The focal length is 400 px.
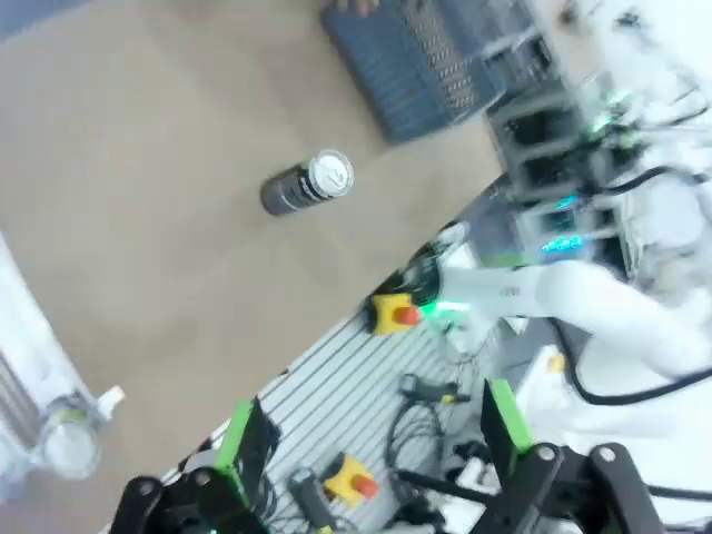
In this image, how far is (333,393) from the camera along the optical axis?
2.514ft

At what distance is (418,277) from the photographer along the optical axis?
0.919 metres

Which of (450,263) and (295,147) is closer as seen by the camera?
(295,147)

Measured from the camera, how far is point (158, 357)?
0.441 m

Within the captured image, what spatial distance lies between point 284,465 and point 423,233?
50.5 cm

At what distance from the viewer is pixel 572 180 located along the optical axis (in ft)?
7.667

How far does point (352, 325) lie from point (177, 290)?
0.409m

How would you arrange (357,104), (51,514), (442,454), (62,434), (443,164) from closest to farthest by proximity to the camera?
(62,434)
(51,514)
(357,104)
(443,164)
(442,454)

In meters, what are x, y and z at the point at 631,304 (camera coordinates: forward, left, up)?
(0.603, -0.488, -0.055)

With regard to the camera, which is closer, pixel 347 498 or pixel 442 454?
pixel 347 498

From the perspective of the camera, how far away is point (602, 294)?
2.057 feet

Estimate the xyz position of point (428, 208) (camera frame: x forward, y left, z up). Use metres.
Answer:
(0.753, -0.136, 0.123)

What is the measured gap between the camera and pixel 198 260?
481mm

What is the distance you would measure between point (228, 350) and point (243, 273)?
4.09 inches

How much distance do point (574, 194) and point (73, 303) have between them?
2.735m

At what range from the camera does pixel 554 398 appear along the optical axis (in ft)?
3.713

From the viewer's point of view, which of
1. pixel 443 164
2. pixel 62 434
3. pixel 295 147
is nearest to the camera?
pixel 62 434

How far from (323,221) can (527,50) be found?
10.706 feet

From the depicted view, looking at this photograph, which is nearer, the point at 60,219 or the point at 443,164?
the point at 60,219

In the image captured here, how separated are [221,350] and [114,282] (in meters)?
0.163

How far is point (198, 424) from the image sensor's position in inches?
18.33

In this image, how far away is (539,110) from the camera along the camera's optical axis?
2351 mm

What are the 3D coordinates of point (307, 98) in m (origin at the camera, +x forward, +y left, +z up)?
(0.587, 0.077, 0.272)
